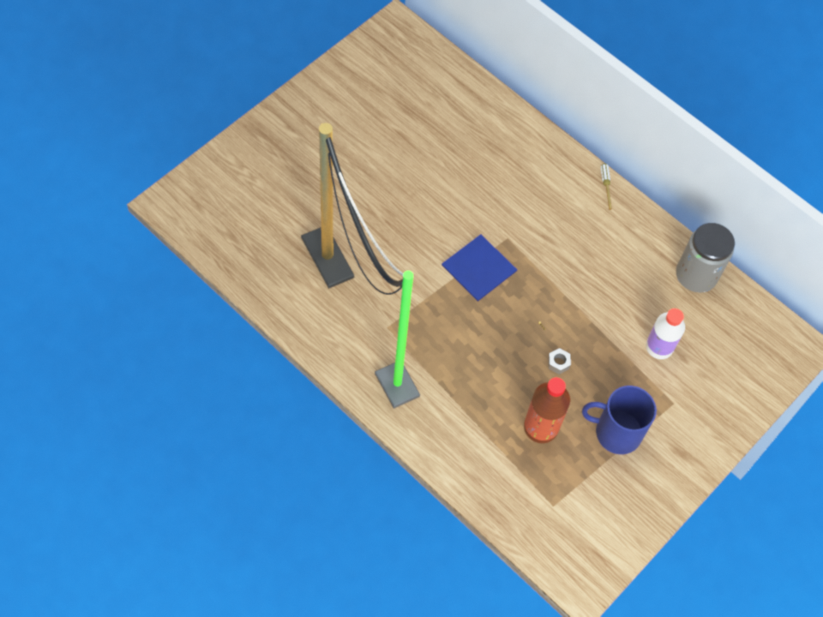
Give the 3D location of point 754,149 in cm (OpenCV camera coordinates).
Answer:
(98.1, -45.4, 363.6)

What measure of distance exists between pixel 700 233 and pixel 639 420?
371 millimetres

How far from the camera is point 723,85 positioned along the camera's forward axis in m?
3.736

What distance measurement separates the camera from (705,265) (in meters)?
2.385

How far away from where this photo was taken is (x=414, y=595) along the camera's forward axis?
299.8 cm

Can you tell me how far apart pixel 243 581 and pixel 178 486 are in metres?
0.288

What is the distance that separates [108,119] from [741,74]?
6.036ft

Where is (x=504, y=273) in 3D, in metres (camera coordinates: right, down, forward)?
(0.181, -0.067, 2.472)

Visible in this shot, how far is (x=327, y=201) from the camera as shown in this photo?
7.452 ft

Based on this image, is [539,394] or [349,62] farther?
[349,62]

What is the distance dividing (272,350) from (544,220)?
100.1 centimetres

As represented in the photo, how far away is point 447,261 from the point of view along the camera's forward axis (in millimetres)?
2478

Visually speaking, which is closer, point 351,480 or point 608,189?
point 608,189

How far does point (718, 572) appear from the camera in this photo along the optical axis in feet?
10.040

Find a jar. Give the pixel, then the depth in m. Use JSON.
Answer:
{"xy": [705, 257], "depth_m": 2.369}

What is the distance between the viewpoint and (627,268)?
8.199 ft

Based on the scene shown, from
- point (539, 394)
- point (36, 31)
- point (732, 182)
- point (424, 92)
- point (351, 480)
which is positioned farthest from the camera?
point (36, 31)

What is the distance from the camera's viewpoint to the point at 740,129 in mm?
3666

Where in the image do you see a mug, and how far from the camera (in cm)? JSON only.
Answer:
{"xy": [627, 414], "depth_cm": 235.1}
